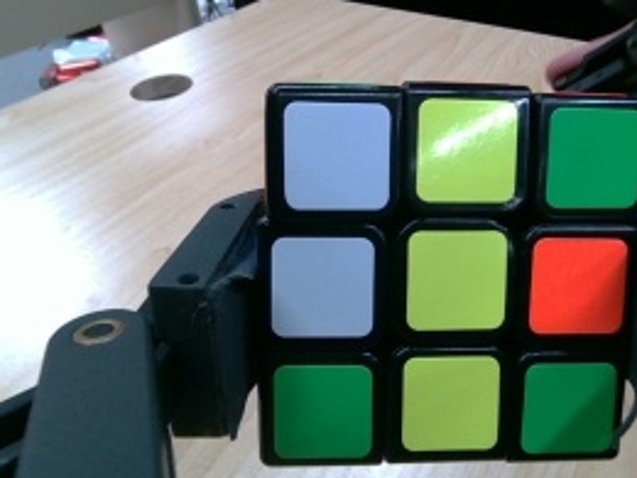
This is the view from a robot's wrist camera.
* **depth at point (527, 408) (cm):** 8
* **viewer distance to point (388, 45) (cm):** 47
* **camera range to point (547, 270) (cm):** 8
